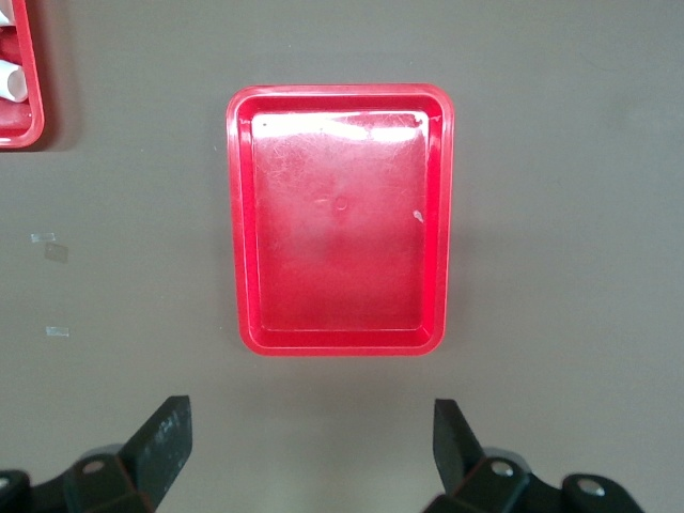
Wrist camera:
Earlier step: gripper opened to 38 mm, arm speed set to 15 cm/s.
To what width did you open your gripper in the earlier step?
38 mm
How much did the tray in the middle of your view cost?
Can't tell from the photo
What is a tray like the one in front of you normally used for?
Holding or carrying items
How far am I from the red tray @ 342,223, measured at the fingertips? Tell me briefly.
382 millimeters from the fingertips.
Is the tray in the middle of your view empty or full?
Empty
